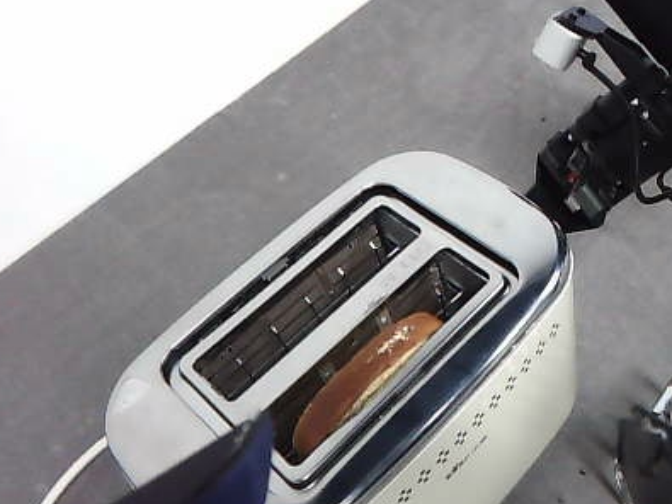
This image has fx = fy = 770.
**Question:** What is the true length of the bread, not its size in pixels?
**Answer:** roughly 9.6 centimeters

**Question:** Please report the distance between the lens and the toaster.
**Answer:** roughly 43.6 centimeters

